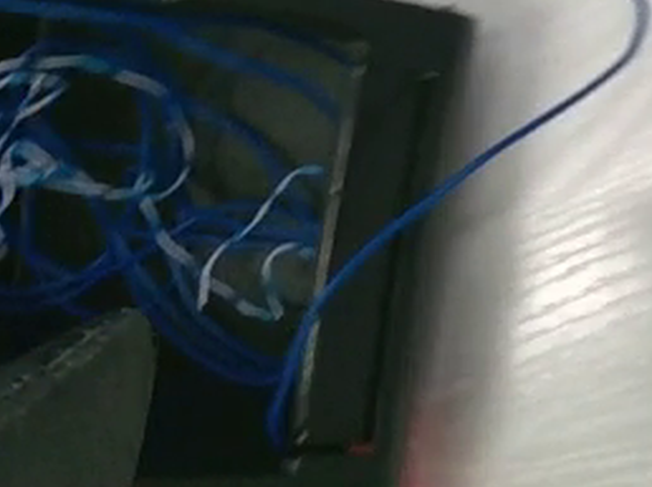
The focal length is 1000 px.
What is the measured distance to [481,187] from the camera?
25.4 centimetres

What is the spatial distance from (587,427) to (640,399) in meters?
0.02

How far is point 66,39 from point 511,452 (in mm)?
167

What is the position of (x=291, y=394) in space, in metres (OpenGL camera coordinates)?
(-0.007, -0.035, -0.237)

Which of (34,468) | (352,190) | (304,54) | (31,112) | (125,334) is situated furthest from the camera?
(31,112)

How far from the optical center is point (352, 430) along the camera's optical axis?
0.24m

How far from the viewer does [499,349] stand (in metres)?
0.26

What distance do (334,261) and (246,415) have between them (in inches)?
2.33

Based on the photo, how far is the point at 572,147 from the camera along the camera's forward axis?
23.9 centimetres

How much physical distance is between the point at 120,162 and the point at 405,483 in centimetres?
12.4

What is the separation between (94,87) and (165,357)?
8.2cm

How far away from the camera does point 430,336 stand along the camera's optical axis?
26.7cm

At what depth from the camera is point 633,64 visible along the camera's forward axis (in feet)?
0.75

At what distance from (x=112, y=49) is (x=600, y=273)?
150mm

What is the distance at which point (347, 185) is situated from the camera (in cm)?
22.6

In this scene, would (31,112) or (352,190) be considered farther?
(31,112)

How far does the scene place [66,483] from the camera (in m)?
0.12

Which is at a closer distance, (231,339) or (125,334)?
(125,334)

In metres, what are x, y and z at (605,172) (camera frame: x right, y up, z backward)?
(0.067, 0.017, -0.235)

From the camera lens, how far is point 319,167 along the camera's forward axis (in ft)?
0.91

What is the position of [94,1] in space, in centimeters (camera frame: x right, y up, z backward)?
(-5.1, 5.4, -22.9)

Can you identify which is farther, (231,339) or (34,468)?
(231,339)

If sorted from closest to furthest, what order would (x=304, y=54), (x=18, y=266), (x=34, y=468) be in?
(x=34, y=468) → (x=304, y=54) → (x=18, y=266)
